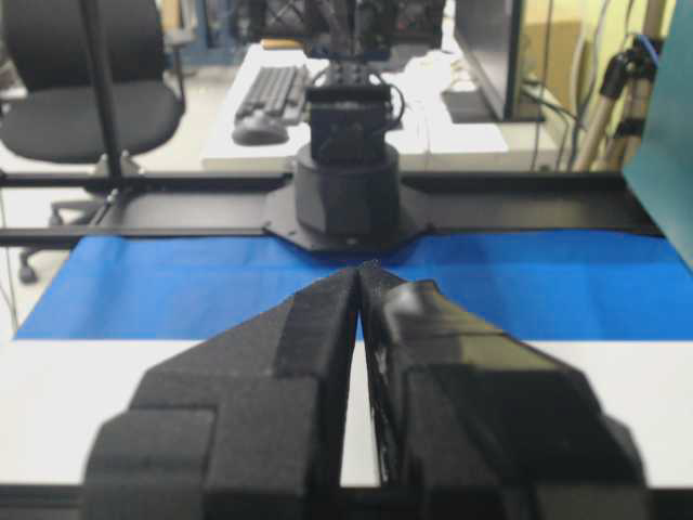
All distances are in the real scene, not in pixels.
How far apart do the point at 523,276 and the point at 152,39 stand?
1.848m

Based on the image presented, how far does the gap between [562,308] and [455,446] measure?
0.630m

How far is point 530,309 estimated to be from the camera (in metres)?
0.676

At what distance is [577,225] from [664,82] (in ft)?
0.621

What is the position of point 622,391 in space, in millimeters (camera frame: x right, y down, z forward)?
(185, 80, 464)

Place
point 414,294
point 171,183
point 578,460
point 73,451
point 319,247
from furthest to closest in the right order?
point 171,183 → point 319,247 → point 73,451 → point 414,294 → point 578,460

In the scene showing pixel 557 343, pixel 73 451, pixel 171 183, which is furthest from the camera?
pixel 171 183

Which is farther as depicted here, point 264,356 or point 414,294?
point 414,294

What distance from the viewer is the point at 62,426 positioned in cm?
43.9

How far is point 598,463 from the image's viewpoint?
0.079m

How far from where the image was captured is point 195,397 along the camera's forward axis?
3.23 inches

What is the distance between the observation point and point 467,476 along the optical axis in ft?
0.259

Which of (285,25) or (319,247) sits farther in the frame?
(319,247)

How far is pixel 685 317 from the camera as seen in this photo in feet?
2.184

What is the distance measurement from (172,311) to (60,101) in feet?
5.892

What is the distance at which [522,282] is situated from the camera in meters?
0.720

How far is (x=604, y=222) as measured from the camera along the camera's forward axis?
0.855m

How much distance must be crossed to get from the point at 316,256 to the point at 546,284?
0.243 meters

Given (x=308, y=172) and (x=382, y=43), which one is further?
(x=308, y=172)

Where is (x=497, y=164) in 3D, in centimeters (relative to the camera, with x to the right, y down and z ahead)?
(30.6, -20.9, 138.8)

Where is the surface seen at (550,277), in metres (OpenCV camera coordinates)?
(0.215, 0.008, 0.728)

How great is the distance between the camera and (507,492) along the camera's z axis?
0.258 ft

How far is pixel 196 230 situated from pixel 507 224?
37.0 centimetres
